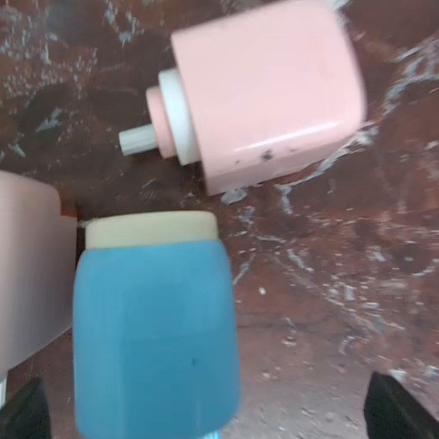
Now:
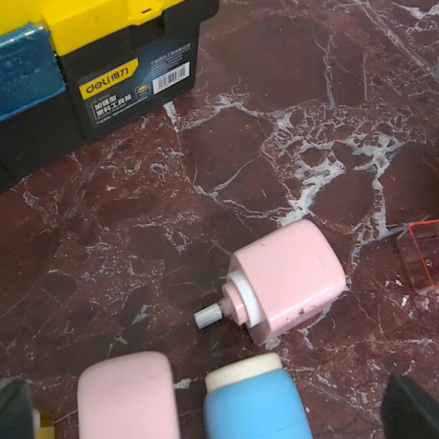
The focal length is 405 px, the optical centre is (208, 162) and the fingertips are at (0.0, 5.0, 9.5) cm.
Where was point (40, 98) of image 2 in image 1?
out of view
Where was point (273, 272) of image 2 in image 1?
[232, 80]
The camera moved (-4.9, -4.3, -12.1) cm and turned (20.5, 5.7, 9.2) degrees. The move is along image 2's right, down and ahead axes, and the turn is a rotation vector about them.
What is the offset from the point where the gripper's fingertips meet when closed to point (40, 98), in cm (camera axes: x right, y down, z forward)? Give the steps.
Match in image 1: out of view, so can't triangulate
Estimated depth ≈ 28.9 cm
Right of the camera ≈ -12.0 cm
Down from the camera ≈ -4.3 cm
Offset = (right, down, depth) - fingertips = (-12.0, -4.3, 28.9) - (0.0, 5.0, 9.5) = (-12.0, -9.3, 19.4) cm
If I closed now, would that point be between the fingertips? no
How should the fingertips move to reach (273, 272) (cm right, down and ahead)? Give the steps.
Match in image 1: (232, 80)
Lens distortion: small
With the camera's turn undone = (232, 80) rotated by (-20.5, -5.7, -9.2) degrees = (190, 227)
Parallax in x = 190 - 273 = -83 px
Pixels from centre = 190 - 208 = -18 px
Depth = (focal length * move right - pixels from centre * move ahead) / parallax = (405 * (-4.9) - (-18) * (-12.1)) / (-83) = (-1984.5 - 217.8) / (-83) = -2202.3 / (-83) = 26.5 cm
Right of the camera ≈ 4.3 cm
Down from the camera ≈ 6.7 cm
Offset = (right, down, depth) - fingertips = (4.3, 6.7, 26.5) - (0.0, 5.0, 9.5) = (4.3, 1.7, 17.0) cm
If I closed now, would that point be between the fingertips? no
